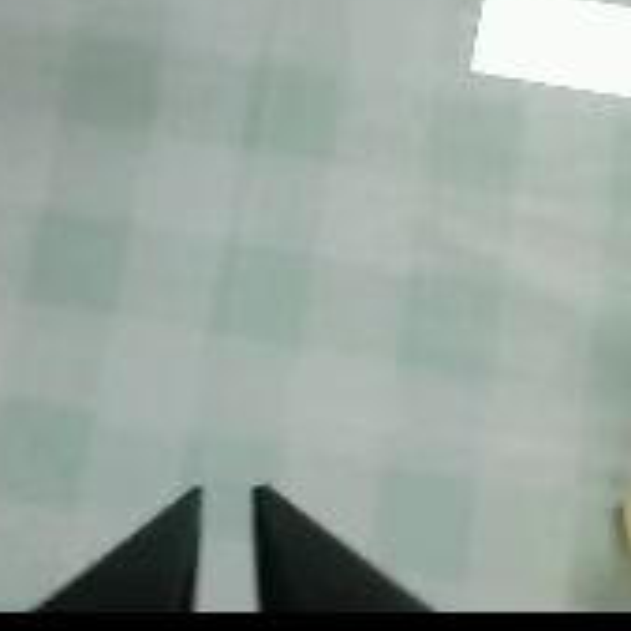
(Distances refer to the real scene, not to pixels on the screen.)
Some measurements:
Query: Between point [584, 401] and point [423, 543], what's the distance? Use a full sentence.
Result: Measured point to point, point [584, 401] and point [423, 543] are 8.8 centimetres apart.
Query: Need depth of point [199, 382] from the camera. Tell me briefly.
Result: From the lens, point [199, 382] is about 34.8 centimetres away.
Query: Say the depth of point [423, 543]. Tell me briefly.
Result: The range from the camera to point [423, 543] is 34.4 centimetres.
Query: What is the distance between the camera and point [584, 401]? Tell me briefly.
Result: Point [584, 401] lies at roughly 36.2 centimetres from the camera.
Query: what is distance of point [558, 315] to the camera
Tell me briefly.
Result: The camera's distance to point [558, 315] comes out to 36.9 centimetres.
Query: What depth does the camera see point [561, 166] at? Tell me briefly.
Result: Point [561, 166] sits 38.3 centimetres from the camera.
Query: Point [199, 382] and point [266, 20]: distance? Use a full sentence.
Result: The vector from point [199, 382] to point [266, 20] has a length of 16.4 centimetres.
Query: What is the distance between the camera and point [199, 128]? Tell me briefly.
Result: Point [199, 128] is at a depth of 37.0 centimetres.
